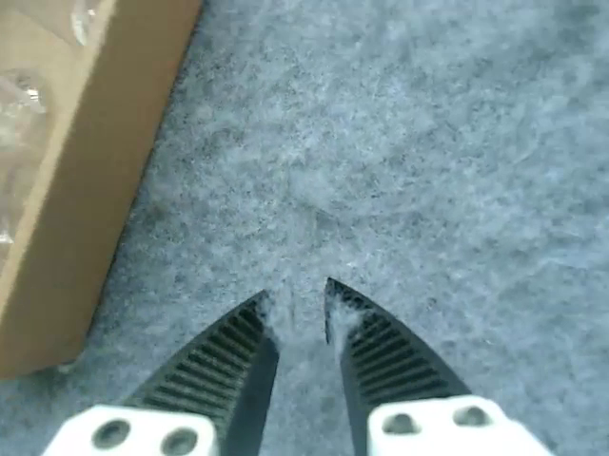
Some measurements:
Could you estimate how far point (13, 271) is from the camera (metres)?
about 0.116 metres
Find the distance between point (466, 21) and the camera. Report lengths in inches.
about 5.4 inches
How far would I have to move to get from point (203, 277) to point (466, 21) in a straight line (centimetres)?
about 12.0 centimetres
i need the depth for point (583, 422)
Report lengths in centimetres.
about 11.9 centimetres
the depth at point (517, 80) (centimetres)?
about 13.1 centimetres
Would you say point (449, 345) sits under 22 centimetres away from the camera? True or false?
true
